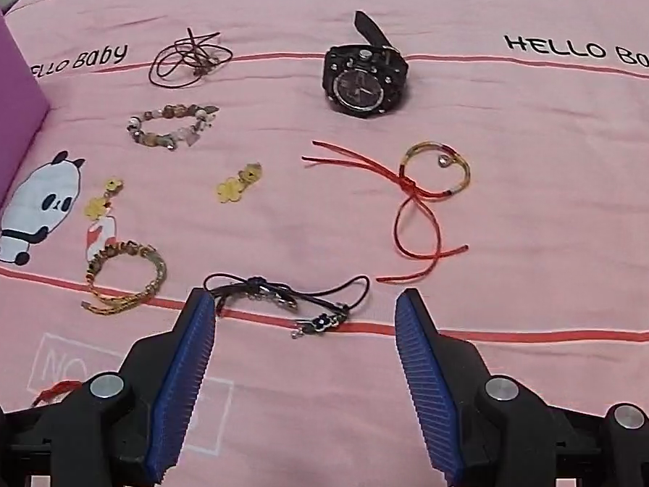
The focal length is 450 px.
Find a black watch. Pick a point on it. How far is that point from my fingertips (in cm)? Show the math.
Where the fingertips would meet: at (308, 323), depth ~ 12.9 cm
Black watch: at (364, 72), depth ~ 31.8 cm
Ahead = object depth - fingertip depth = 31.8 - 12.9 = 18.9 cm
Right of the fingertips ~ 4.3 cm
Down from the fingertips ~ -13.1 cm
Total distance = sqrt(ahead**2 + right**2 + down**2) = sqrt(18.9**2 + 4.3**2 + (-13.1)**2) = 23.4 cm
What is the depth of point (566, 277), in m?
0.228
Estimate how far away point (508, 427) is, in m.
0.065
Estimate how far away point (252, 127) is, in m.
0.347
